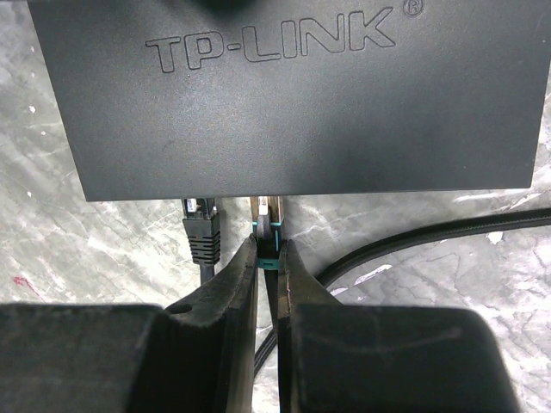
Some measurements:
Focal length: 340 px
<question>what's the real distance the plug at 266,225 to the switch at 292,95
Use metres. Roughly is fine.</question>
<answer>Approximately 0.05 m</answer>
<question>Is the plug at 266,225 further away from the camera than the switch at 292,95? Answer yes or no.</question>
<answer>Yes</answer>
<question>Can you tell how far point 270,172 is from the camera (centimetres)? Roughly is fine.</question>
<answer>Approximately 12 cm</answer>
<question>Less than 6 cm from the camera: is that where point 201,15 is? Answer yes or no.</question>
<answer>No</answer>
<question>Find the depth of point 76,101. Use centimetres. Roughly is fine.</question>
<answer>Approximately 12 cm</answer>
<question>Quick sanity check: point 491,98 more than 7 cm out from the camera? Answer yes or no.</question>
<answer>Yes</answer>
